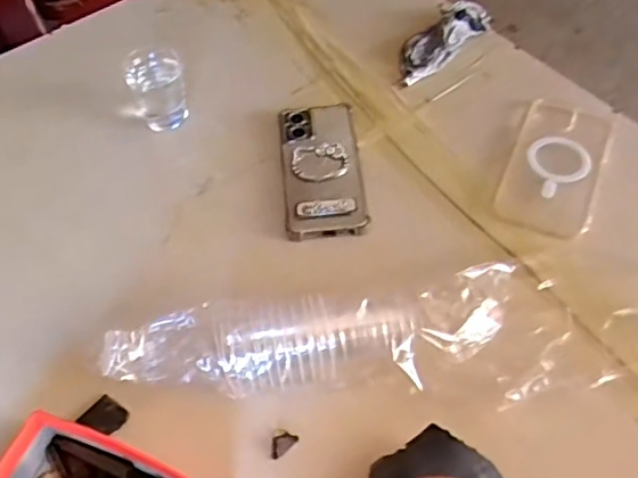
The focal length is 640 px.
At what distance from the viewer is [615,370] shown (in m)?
0.490

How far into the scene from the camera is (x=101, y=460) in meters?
0.453

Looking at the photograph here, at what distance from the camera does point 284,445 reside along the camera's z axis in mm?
473

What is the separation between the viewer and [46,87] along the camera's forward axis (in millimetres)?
717

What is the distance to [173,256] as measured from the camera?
1.874 feet

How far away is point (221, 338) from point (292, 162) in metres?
0.222

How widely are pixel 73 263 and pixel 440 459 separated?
1.161ft

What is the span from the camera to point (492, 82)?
2.295 ft

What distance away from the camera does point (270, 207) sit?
60.0 centimetres

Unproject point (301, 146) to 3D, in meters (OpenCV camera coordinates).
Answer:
(-0.018, -0.091, 0.633)

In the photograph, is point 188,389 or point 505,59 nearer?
point 188,389

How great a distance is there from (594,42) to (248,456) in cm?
127.5

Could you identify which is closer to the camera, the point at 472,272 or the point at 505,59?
the point at 472,272

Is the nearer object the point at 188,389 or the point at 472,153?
the point at 188,389

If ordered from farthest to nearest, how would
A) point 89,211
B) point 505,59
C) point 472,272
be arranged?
point 505,59 > point 89,211 > point 472,272

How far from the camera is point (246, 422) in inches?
18.92

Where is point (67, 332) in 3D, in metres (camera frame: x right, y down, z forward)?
(-0.210, 0.079, 0.532)

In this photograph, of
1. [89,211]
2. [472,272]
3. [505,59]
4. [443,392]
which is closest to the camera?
[443,392]

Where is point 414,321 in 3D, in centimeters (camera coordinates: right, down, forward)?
(6.9, 6.0, 47.1)

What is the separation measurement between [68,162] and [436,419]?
44.0 centimetres

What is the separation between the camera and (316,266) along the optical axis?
0.564 metres

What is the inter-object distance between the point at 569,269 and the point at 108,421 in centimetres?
39.0

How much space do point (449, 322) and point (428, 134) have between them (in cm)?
23.0
